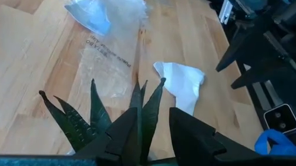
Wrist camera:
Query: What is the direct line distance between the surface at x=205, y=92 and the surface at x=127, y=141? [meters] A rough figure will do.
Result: 0.28 metres
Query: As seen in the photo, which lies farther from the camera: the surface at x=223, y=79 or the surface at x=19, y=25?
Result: the surface at x=223, y=79
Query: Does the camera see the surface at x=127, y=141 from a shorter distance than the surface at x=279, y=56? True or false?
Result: true
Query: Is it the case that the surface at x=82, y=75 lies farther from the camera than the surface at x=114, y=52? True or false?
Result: false
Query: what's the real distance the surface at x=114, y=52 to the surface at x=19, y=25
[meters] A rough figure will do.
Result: 0.14 metres
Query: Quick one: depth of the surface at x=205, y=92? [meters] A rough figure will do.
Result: 0.33 metres
